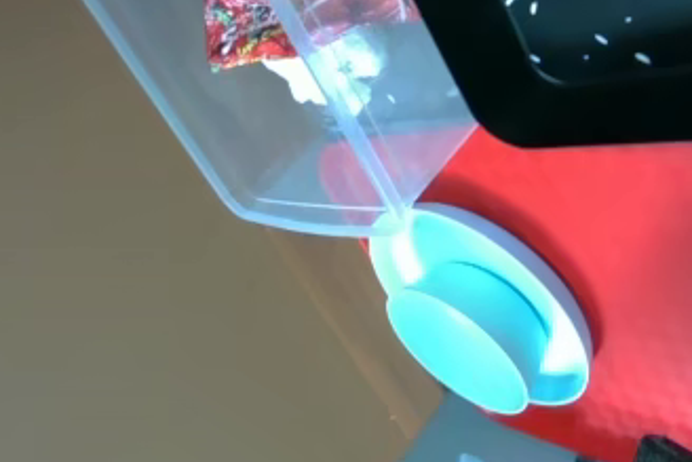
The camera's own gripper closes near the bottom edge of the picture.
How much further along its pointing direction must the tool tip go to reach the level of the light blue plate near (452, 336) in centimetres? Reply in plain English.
30.9 centimetres more.
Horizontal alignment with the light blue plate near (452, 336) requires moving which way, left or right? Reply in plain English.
Hmm, right.
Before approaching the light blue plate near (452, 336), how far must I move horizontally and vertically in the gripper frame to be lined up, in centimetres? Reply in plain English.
Go 10.1 centimetres to the right and 19.6 centimetres down.
